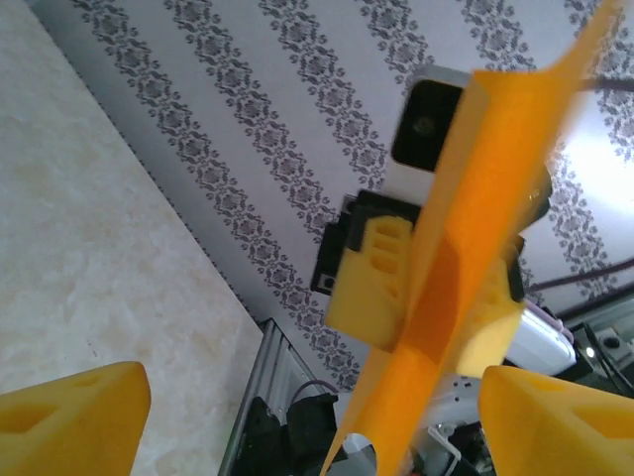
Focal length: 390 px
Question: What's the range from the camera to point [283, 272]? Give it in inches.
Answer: 31.1 inches.

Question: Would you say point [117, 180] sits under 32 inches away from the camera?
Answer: Yes.

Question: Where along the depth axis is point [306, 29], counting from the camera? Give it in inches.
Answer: 25.1 inches.

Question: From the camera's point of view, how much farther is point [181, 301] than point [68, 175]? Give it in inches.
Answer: 3.4 inches.

